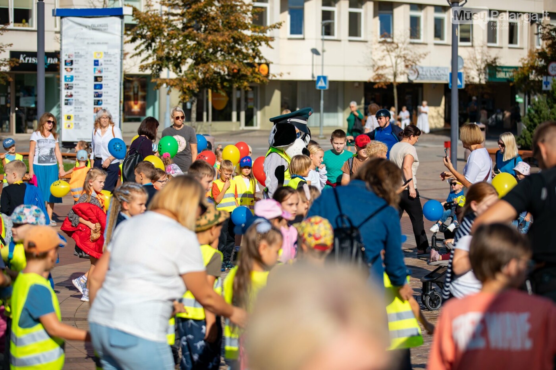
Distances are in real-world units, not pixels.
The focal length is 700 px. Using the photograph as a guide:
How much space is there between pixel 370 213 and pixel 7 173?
573 cm

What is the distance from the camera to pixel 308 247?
4.12 metres

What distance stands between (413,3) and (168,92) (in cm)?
1883

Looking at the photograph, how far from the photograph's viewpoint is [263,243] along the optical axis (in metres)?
4.42

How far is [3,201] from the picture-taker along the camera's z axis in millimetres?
8391

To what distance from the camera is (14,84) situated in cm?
3444

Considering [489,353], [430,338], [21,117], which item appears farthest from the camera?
[21,117]

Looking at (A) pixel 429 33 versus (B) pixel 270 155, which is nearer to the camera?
(B) pixel 270 155

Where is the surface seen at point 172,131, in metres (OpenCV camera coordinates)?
(-1.68, -0.84, 11.05)

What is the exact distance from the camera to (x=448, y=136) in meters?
40.6

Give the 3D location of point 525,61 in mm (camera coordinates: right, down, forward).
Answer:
(16162, -8100, 45531)

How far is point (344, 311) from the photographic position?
1.63m

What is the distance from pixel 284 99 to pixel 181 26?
397 inches

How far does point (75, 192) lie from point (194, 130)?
2.13 metres

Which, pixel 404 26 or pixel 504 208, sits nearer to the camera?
pixel 504 208

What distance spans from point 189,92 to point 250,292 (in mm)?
28676

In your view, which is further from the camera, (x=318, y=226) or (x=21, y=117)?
(x=21, y=117)

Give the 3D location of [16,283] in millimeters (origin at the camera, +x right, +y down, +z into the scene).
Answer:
(-1589, 600, 4227)

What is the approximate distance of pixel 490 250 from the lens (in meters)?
3.18

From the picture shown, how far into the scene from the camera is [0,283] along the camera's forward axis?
4.29m

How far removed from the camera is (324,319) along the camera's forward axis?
1.62m

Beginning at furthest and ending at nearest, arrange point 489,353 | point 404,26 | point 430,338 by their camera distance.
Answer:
point 404,26
point 430,338
point 489,353

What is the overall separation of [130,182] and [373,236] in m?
2.29
